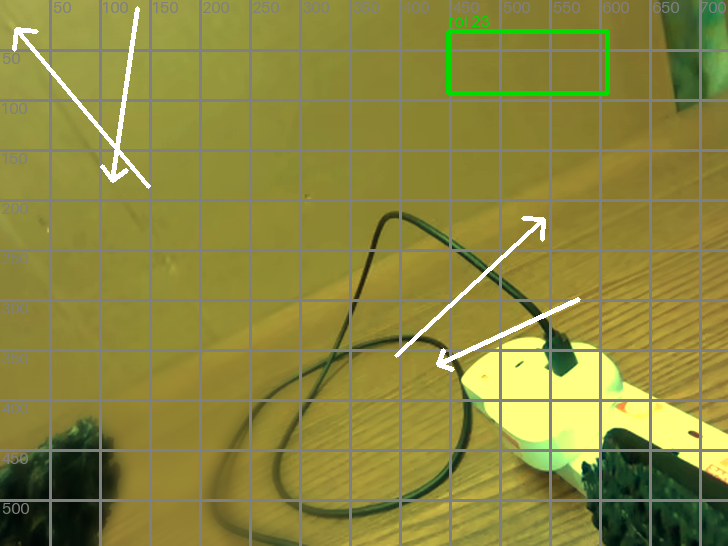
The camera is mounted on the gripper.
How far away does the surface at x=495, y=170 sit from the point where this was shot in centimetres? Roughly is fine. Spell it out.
Sixty-two centimetres.
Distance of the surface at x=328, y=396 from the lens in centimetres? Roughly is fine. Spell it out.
Forty-four centimetres.
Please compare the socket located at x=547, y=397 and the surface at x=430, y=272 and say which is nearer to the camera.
The socket located at x=547, y=397.
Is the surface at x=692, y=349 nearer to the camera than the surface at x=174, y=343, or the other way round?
The surface at x=692, y=349.
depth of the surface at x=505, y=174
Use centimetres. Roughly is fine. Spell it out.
Sixty-two centimetres.
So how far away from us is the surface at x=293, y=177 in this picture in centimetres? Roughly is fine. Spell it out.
Fifty-nine centimetres.
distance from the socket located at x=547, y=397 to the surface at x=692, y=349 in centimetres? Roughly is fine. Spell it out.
Thirteen centimetres.
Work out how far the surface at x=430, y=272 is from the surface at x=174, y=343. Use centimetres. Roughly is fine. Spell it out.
Thirty-five centimetres.
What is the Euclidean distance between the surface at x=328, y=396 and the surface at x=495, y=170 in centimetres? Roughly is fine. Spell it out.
Thirty-six centimetres.
